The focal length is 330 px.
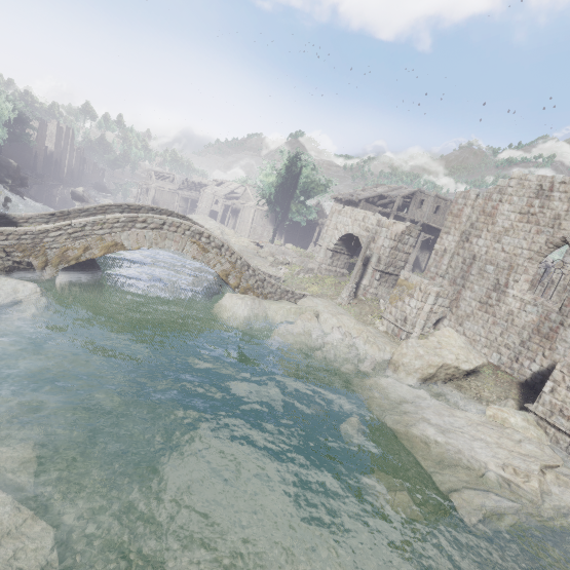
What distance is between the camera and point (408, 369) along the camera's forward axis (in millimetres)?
15042

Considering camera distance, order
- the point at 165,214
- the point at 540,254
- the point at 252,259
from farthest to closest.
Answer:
the point at 252,259
the point at 165,214
the point at 540,254

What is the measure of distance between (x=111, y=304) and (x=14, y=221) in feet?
21.8

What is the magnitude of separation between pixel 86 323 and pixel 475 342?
19689 mm

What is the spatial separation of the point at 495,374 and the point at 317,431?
35.3 feet

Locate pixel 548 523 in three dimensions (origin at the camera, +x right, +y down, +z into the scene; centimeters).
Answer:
(738, 667, 931)

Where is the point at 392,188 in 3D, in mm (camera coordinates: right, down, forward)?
(12099, -10848, 37584)

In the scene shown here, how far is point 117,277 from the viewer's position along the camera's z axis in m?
21.3

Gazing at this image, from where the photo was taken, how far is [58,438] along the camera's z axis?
8233 millimetres

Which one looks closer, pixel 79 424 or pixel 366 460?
pixel 79 424

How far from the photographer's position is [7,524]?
18.8 feet

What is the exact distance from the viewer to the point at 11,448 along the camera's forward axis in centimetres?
724

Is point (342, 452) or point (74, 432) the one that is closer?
point (74, 432)

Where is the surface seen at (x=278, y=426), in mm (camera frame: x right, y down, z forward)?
(-220, 4852, 11157)

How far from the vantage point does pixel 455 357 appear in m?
15.0

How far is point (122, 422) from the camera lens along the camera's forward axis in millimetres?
9476

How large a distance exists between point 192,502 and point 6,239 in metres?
13.7

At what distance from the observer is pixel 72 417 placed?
29.5 feet

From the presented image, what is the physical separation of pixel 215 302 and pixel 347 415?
11294mm

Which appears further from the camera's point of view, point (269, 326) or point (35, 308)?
point (269, 326)

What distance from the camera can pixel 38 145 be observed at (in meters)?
66.4

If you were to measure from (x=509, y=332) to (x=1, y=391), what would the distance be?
21030 millimetres

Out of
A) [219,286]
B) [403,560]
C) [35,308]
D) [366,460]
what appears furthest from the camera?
[219,286]
